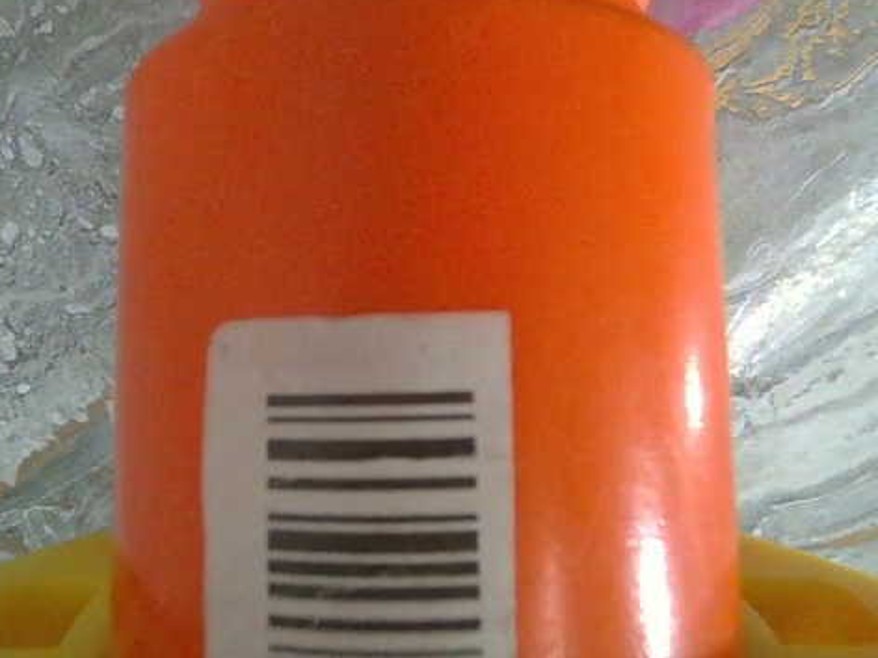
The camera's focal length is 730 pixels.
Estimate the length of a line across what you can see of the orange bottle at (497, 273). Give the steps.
Real span: about 5.4 cm
Endpoints: (121, 273), (720, 273)
Apparent span = 720 - 121 = 599 px
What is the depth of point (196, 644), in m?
0.06
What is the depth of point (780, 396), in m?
0.12
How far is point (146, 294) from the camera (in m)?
0.06
